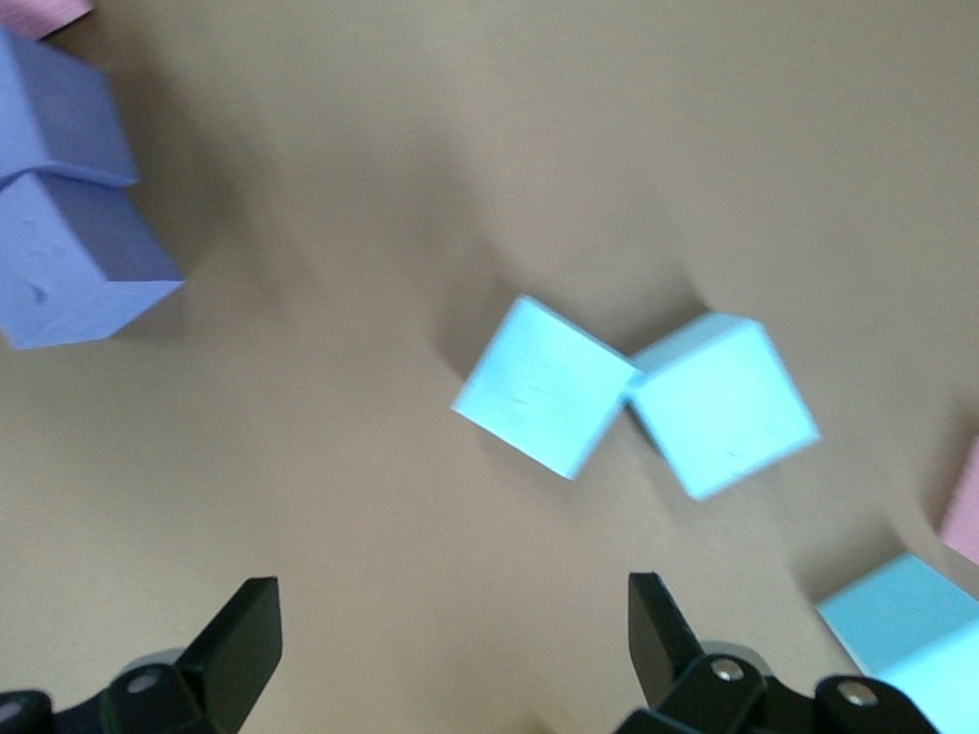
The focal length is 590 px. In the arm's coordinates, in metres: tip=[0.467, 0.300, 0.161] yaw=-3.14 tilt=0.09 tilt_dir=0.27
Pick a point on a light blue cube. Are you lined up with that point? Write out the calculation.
Light blue cube: at (906, 623)
Spot straight below the gripper: (496, 436)
Gap right in the image: about 0.201 m
Gap up in the image: about -0.081 m
Image right, in the arm's axes = (cos(yaw), sin(yaw)) = (cos(-3.14), sin(-3.14)) = (-1.000, -0.002)
Image up, in the arm's axes = (-sin(yaw), cos(yaw)) = (0.002, -1.000)
Move = gap right * image right + gap up * image up = 0.201 * (-1.000, -0.002) + (-0.081) * (0.002, -1.000) = (-0.201, 0.081) m
Target = tip + move = (0.467, 0.300) + (-0.201, 0.081) = (0.266, 0.381) m
Distance to move = sqrt((-0.201)^2 + 0.081^2) = 0.217 m
Lined up (within 0.02 m)? 0.217 >= 0.02, so no
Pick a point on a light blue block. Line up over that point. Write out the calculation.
Light blue block: at (715, 398)
Spot straight below the gripper: (496, 436)
Gap right in the image: about 0.100 m
Gap up in the image: about 0.033 m
Image right, in the arm's axes = (cos(yaw), sin(yaw)) = (cos(-3.14), sin(-3.14)) = (-1.000, -0.002)
Image up, in the arm's axes = (-sin(yaw), cos(yaw)) = (0.002, -1.000)
Move = gap right * image right + gap up * image up = 0.100 * (-1.000, -0.002) + 0.033 * (0.002, -1.000) = (-0.100, -0.033) m
Target = tip + move = (0.467, 0.300) + (-0.100, -0.033) = (0.367, 0.267) m
Distance to move = sqrt((-0.100)^2 + (-0.033)^2) = 0.105 m
Lined up to begin with (within 0.02 m)? 0.105 >= 0.02, so no
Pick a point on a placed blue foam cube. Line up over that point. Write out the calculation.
Placed blue foam cube: at (58, 123)
Spot straight below the gripper: (496, 436)
Gap right in the image: about -0.199 m
Gap up in the image: about 0.159 m
Image right, in the arm's axes = (cos(yaw), sin(yaw)) = (cos(-3.14), sin(-3.14)) = (-1.000, -0.002)
Image up, in the arm's axes = (-sin(yaw), cos(yaw)) = (0.002, -1.000)
Move = gap right * image right + gap up * image up = -0.199 * (-1.000, -0.002) + 0.159 * (0.002, -1.000) = (0.199, -0.159) m
Target = tip + move = (0.467, 0.300) + (0.199, -0.159) = (0.666, 0.141) m
Distance to move = sqrt(0.199^2 + (-0.159)^2) = 0.255 m
Lined up to begin with (within 0.02 m)? 0.255 >= 0.02, so no
